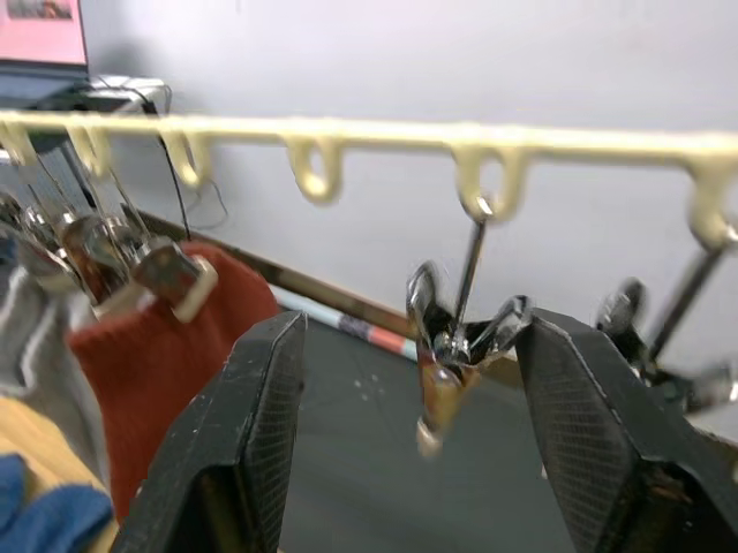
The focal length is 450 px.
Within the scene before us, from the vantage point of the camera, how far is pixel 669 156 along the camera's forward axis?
9.0cm

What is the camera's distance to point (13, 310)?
0.571 feet

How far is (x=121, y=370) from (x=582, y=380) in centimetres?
13.9

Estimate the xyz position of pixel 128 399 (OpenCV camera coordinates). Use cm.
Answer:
(-8.2, 4.3, 14.9)

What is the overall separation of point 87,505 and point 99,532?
2.0cm

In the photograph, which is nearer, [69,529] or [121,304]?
[121,304]

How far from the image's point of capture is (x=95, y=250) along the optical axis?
14.1 cm

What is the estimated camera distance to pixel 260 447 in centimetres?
6.4

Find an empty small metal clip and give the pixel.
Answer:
[454, 334]

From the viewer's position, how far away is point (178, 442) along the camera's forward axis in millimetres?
61

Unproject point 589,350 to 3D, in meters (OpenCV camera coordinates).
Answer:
(0.036, 0.013, 0.075)

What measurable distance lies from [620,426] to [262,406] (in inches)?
1.99

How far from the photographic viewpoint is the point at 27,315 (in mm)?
176

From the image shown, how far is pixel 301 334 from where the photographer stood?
0.096 meters

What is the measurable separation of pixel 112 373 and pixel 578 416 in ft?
0.457

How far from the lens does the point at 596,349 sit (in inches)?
2.95

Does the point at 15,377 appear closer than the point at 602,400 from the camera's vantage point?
No
